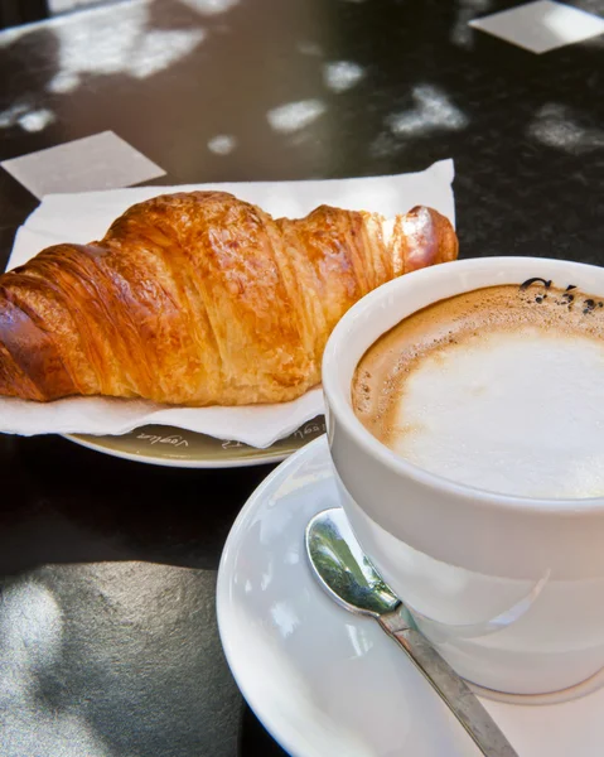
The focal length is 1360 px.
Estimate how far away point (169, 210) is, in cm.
52.3
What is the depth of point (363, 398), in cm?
35.7
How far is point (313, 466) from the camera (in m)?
0.412
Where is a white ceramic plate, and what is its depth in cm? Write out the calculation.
Pixel: (194, 445)
Endpoints: (66, 438), (323, 430)
Size in pixels = sqrt((323 - 66)^2 + (438 - 430)^2) = 257 px
Physical size: about 8.7 cm
Depth = focal length * physical size / size in pixels = 1360 * 8.7 / 257 = 46.0 cm
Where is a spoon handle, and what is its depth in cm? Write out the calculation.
Pixel: (449, 688)
Endpoints: (387, 613), (507, 756)
Size in pixels = sqrt((507 - 387)^2 + (756 - 613)^2) = 187 px
Physical size: about 4.8 cm
Depth = focal length * physical size / size in pixels = 1360 * 4.8 / 187 = 34.9 cm
